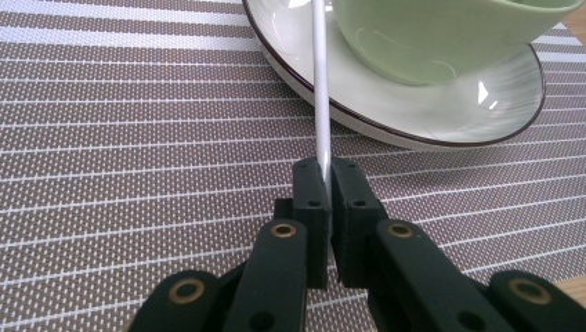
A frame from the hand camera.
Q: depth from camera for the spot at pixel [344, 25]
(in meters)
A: 0.156
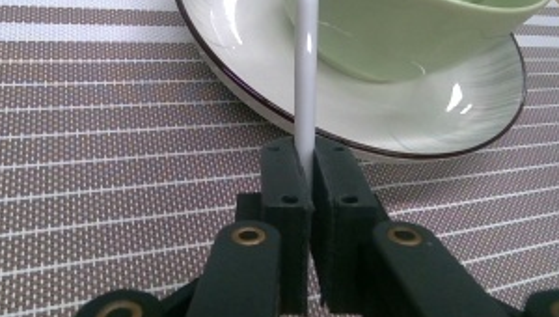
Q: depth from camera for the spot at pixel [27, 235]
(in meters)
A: 0.128
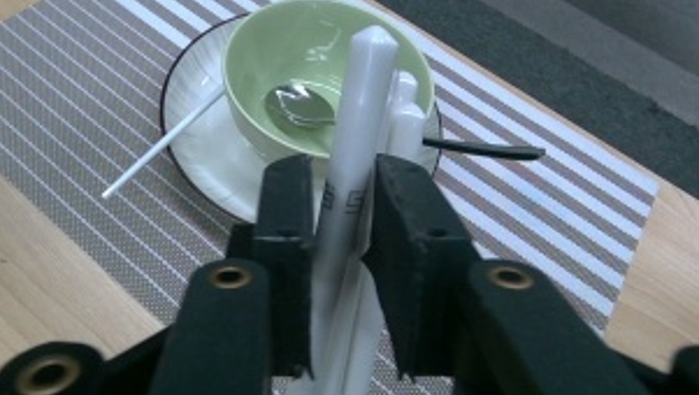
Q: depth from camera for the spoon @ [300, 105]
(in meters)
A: 0.318
